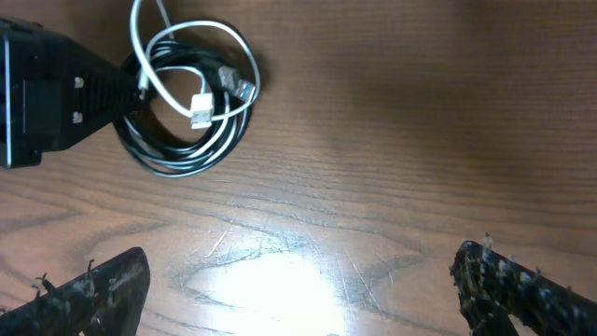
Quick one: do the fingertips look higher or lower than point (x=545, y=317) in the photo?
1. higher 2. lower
1. higher

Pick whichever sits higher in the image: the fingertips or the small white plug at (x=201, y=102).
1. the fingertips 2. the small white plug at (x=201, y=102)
2. the small white plug at (x=201, y=102)

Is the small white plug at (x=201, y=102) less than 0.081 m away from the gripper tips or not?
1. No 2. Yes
1. No

